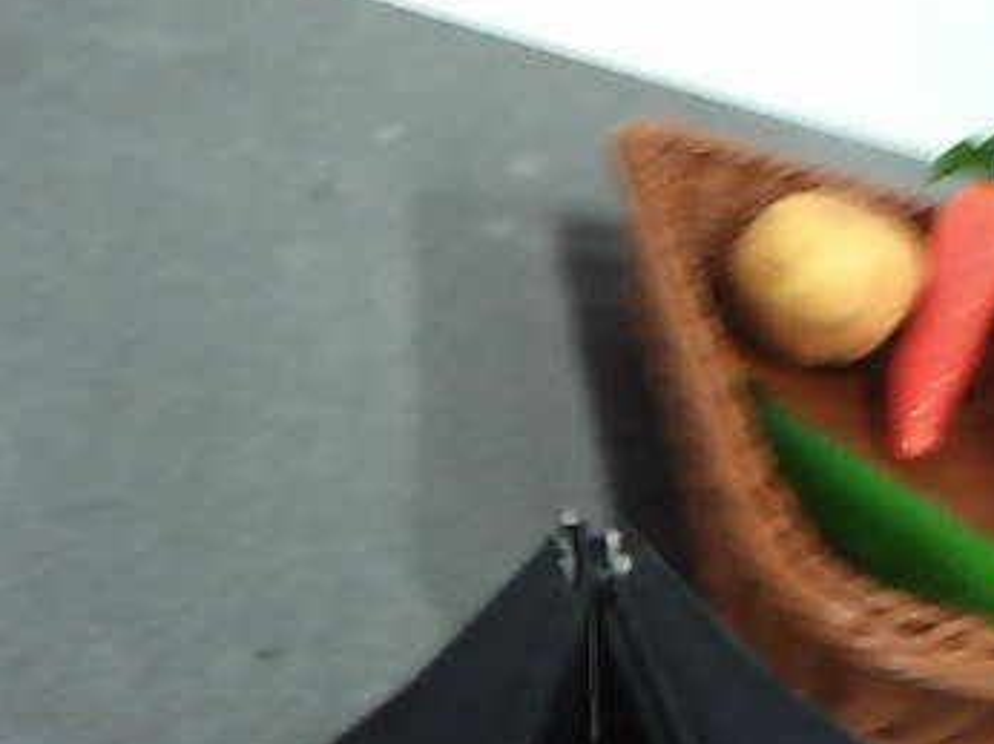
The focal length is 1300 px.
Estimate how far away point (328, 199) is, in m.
0.50
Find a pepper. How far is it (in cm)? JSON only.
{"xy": [917, 535], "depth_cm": 36.8}
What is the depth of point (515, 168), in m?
0.60
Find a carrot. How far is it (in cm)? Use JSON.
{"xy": [960, 314], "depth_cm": 48.8}
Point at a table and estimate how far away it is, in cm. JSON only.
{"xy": [87, 331], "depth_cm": 37.7}
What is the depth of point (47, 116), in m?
0.48
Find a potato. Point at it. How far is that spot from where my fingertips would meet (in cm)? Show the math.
Where the fingertips would meet: at (592, 564), depth ≈ 13.3 cm
Potato: at (823, 271), depth ≈ 45.7 cm
Ahead = object depth − fingertip depth = 45.7 − 13.3 = 32.4 cm
Right of the fingertips ≈ 8.1 cm
Down from the fingertips ≈ -3.7 cm
Total distance = √(ahead² + right² + down²) = √(32.4² + 8.1² + (-3.7)²) = 33.6 cm
